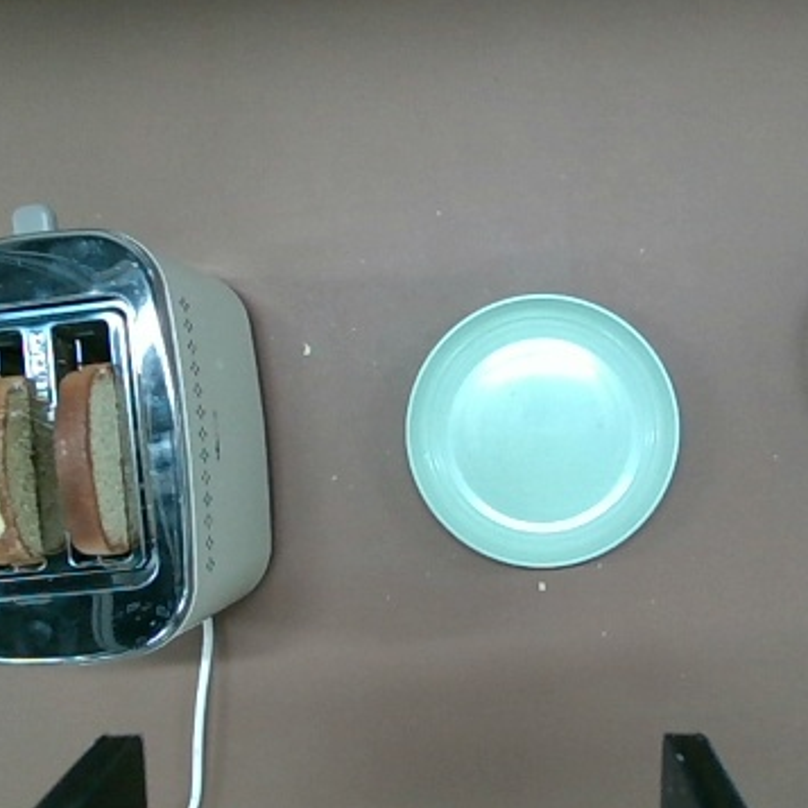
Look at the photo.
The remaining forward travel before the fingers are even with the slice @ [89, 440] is 11.8 inches.
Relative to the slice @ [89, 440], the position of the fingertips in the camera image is lower.
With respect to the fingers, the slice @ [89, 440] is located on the left.
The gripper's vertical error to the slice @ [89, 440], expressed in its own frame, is 1.1 inches up.
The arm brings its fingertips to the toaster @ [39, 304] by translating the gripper 9.1 inches left, 3.9 inches up and 13.4 inches forward.
